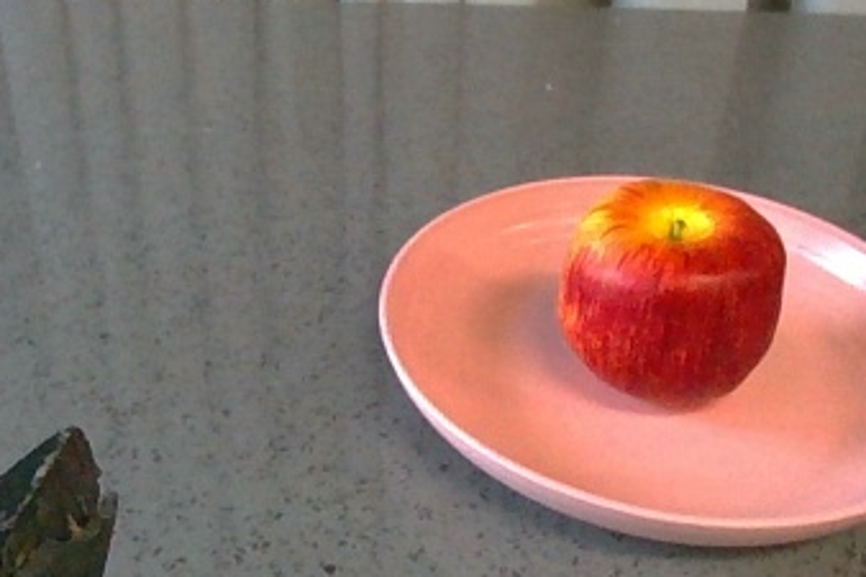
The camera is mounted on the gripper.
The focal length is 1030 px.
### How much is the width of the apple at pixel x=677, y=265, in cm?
6.7

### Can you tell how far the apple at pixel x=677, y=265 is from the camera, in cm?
30.4

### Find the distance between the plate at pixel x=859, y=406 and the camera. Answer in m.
0.333

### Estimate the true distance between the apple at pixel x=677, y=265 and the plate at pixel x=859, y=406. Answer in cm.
8.8

